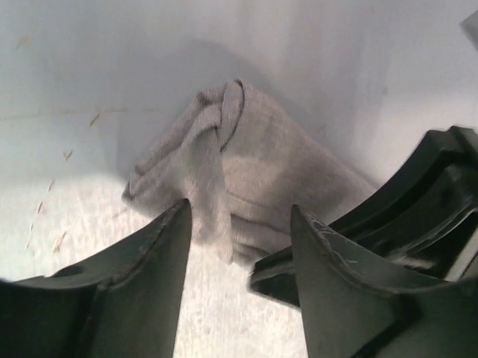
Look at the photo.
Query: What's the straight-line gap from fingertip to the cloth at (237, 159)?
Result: about 2.8 centimetres
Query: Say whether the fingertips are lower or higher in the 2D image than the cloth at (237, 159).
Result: lower
